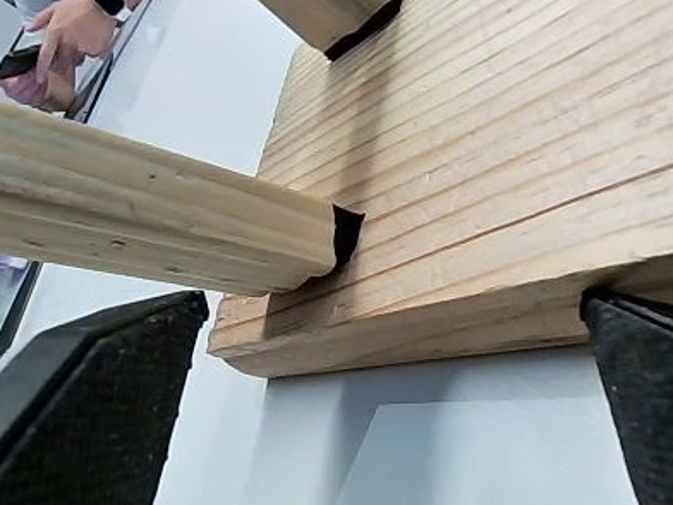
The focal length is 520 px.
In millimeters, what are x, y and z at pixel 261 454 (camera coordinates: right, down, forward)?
(-24, 65, 167)

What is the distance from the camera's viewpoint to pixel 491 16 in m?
0.140

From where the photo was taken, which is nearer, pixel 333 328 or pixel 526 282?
pixel 526 282

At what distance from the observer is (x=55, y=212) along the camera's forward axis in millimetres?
102

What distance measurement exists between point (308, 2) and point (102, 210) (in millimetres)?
135

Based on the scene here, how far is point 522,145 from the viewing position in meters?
0.107

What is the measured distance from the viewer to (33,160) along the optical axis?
0.321 feet

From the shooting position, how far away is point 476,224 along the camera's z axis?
107 mm

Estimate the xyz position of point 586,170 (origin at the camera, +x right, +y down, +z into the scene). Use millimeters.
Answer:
(45, -15, 92)

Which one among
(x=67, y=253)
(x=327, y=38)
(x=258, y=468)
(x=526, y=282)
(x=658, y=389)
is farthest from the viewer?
(x=327, y=38)

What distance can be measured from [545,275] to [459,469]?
0.166ft

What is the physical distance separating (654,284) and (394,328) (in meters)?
0.057

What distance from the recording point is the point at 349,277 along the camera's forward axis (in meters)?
0.134

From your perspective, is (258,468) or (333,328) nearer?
(333,328)

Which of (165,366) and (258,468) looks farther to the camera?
(258,468)

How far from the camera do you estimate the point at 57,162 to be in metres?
0.100

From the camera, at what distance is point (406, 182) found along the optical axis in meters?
0.133

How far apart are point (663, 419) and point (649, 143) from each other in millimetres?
46

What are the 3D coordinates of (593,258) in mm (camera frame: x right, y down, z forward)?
(42, 1, 83)

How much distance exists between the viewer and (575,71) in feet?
0.347

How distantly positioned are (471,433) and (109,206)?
0.089 m

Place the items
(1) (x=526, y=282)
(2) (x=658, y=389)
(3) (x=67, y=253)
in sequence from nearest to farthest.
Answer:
(2) (x=658, y=389) → (1) (x=526, y=282) → (3) (x=67, y=253)

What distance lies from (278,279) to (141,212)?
0.148 ft
